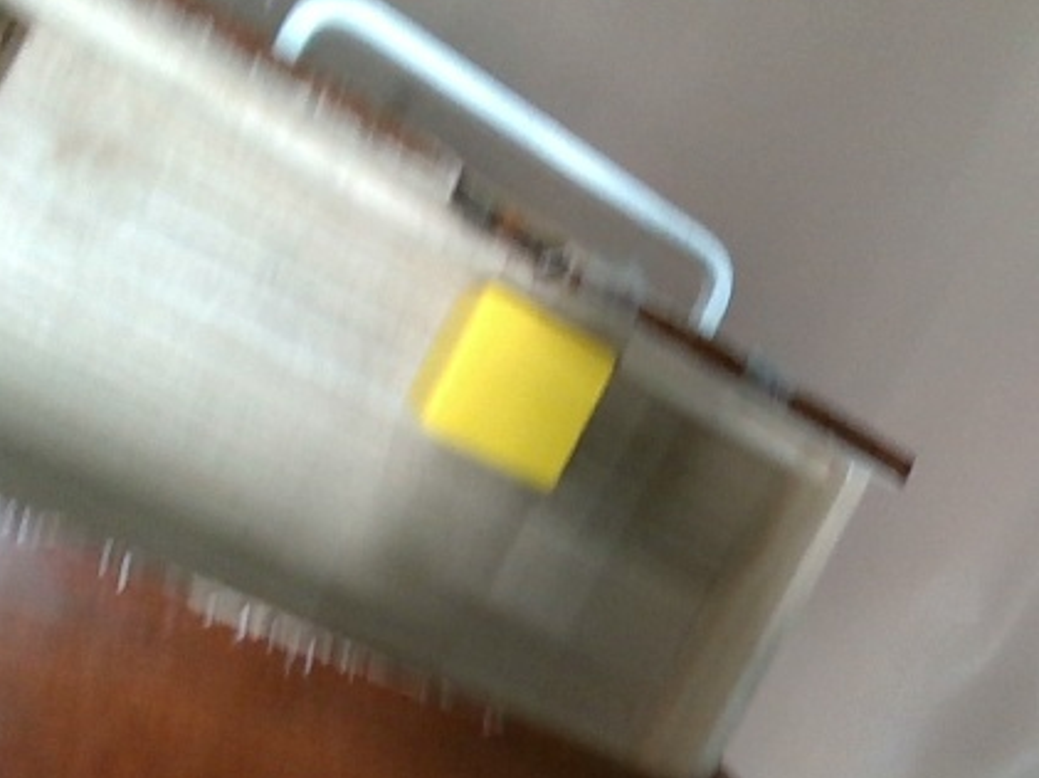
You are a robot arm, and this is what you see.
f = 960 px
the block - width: 6.1 centimetres.
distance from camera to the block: 32.8 centimetres.
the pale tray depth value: 34.6 centimetres.
